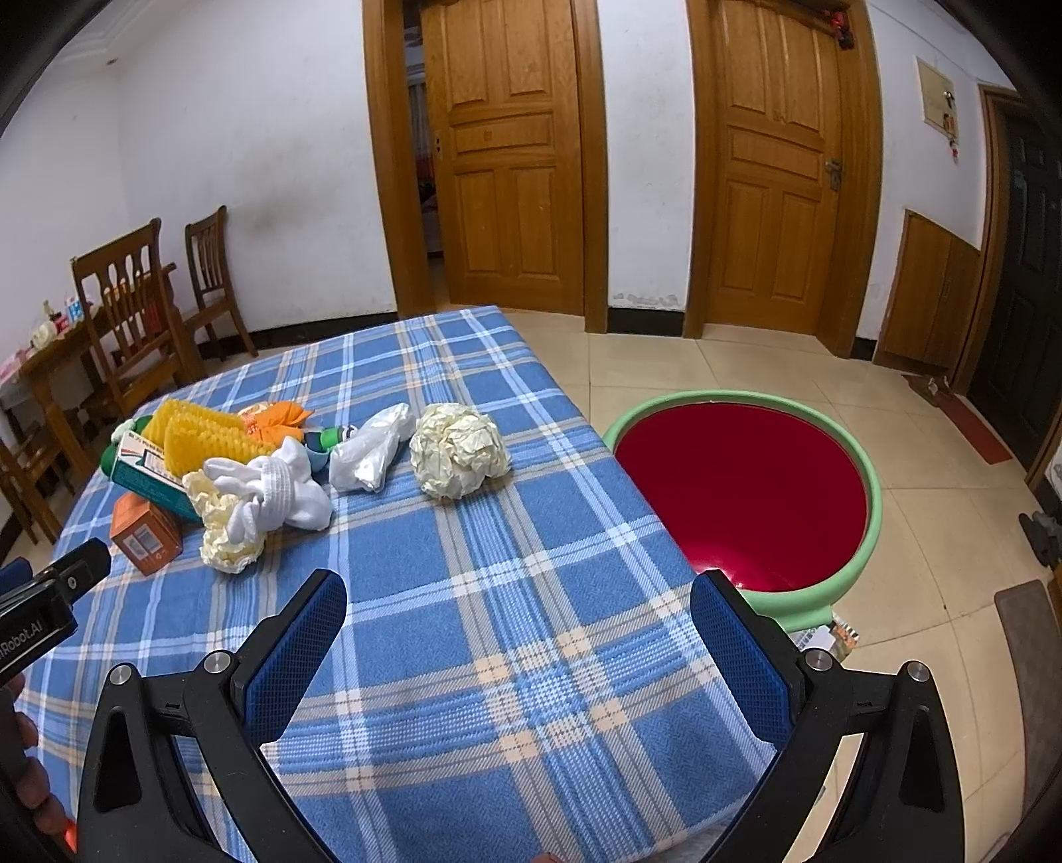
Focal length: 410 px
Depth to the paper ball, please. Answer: 218 millimetres
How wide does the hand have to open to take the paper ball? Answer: 52 millimetres
